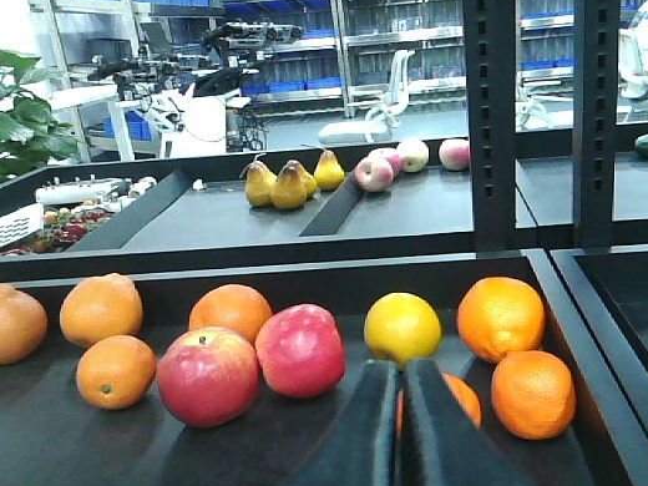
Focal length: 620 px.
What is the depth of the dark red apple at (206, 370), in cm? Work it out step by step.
Actual span: about 9.3 cm
Endpoints: (193, 330), (224, 421)
Span in the image = sqrt((224 - 193)^2 + (421 - 330)^2) = 96 px
Depth = focal length * actual span / span in the image = 620 * 9.3 / 96 = 60.1 cm
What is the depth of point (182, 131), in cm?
335.8
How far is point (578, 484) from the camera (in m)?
0.49
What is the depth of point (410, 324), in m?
0.64
